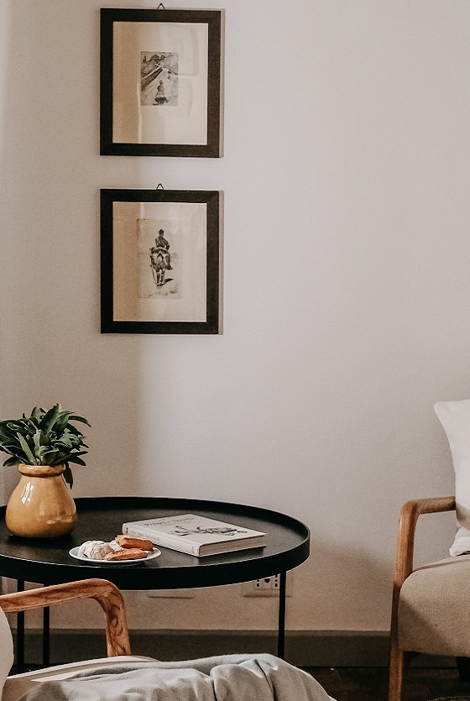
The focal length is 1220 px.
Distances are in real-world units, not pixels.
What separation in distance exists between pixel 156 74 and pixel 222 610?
4.86ft

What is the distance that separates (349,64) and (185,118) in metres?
0.46

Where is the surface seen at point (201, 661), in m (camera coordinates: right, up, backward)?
(-0.05, -0.47, -1.84)

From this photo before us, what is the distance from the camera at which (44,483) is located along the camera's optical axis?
8.46ft

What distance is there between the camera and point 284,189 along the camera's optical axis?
11.0 ft

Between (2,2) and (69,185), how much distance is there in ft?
1.63

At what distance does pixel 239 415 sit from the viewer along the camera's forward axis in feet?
11.1

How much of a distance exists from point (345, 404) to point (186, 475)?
485 mm

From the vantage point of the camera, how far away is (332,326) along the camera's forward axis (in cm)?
338

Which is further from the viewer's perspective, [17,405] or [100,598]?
[17,405]

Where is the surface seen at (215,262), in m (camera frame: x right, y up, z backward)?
(-0.05, 0.24, -3.35)

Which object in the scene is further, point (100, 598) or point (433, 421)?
point (433, 421)

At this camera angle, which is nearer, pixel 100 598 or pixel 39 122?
pixel 100 598

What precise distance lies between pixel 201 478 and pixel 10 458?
0.92 meters

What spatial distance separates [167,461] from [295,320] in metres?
0.53

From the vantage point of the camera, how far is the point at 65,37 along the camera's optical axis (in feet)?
10.9

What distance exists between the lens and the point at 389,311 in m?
3.38

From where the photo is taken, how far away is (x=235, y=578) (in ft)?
7.78

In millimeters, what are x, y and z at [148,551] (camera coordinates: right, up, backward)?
(-173, -406, -2444)

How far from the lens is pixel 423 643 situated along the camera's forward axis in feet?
8.82

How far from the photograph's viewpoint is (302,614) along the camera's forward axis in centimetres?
343
